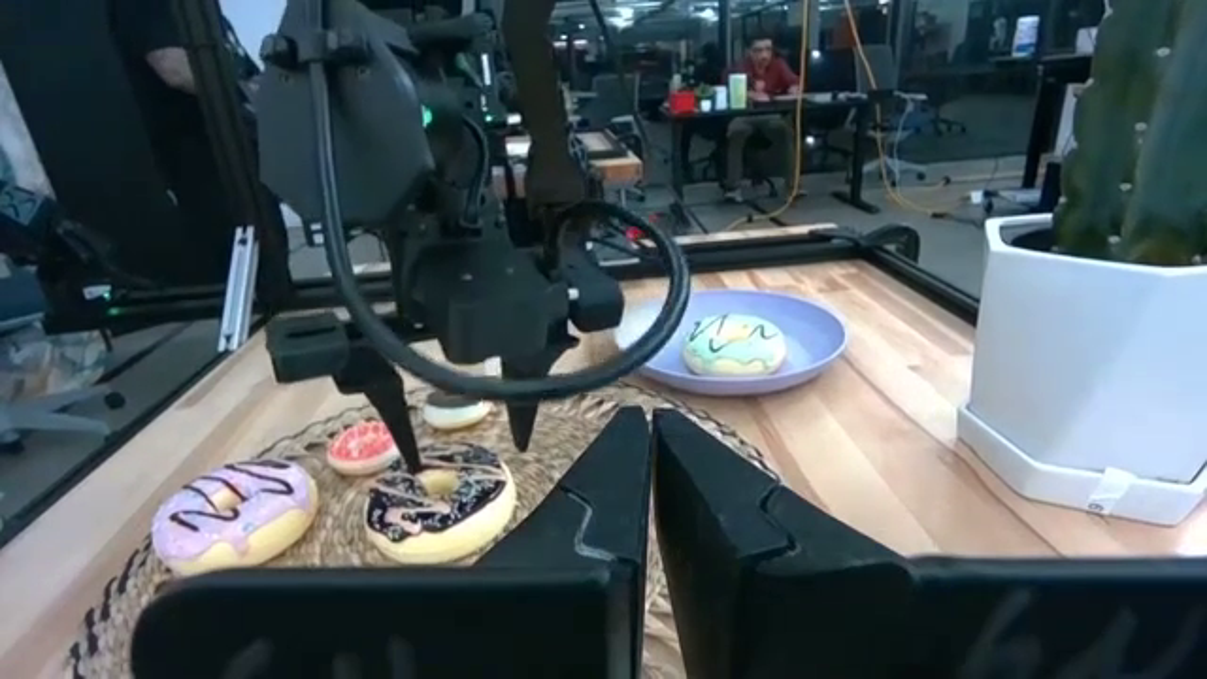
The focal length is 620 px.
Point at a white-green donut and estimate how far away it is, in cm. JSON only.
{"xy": [732, 346], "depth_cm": 48.3}
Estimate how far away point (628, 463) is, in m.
0.08
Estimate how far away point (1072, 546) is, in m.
0.31
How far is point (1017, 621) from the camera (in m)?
0.04
